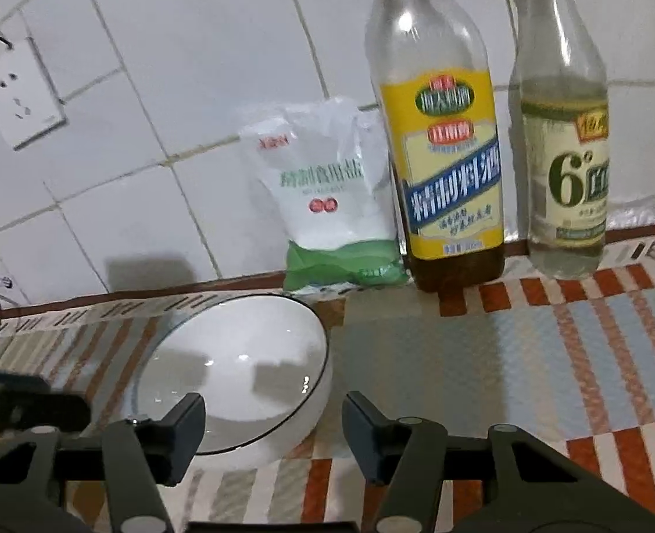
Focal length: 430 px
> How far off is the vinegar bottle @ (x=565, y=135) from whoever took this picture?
~24.4 centimetres.
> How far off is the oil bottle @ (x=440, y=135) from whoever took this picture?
~26.1 centimetres.
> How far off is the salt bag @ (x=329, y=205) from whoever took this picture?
~32.9 centimetres.
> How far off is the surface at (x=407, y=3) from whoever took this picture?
~23.4 centimetres.
